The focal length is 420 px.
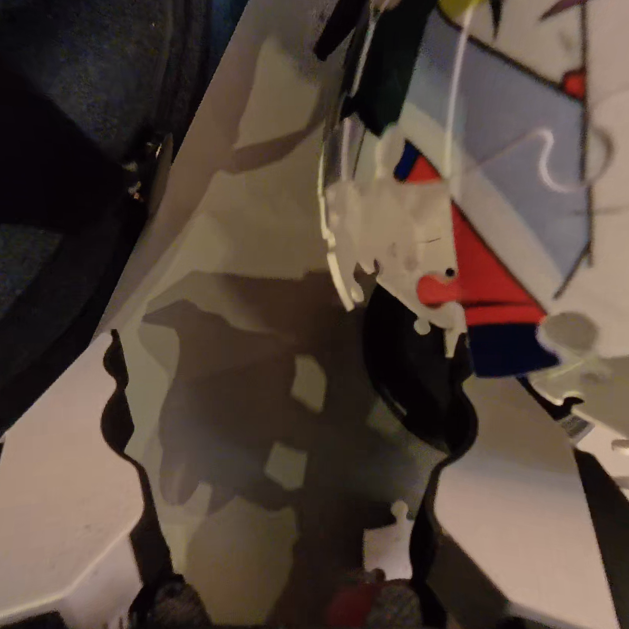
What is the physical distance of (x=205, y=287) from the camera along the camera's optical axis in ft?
0.553

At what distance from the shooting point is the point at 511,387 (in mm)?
106

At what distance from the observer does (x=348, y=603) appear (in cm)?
12.5

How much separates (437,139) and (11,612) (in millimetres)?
85

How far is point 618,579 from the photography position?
0.061 m

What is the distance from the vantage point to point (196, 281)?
0.556ft

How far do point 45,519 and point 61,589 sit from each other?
0.014m

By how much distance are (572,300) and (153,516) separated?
0.228 ft

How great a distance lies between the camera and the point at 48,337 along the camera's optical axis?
5.98 inches

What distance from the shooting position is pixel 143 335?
0.159 m

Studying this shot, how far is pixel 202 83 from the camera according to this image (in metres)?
0.217

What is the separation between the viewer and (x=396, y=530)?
0.441 feet

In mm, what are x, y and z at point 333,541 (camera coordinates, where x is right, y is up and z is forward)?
(6, -76, 133)

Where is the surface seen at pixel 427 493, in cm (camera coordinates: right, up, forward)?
(2.0, -3.3, 7.4)

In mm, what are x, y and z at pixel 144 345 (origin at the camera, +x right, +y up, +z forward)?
(-65, -13, 158)
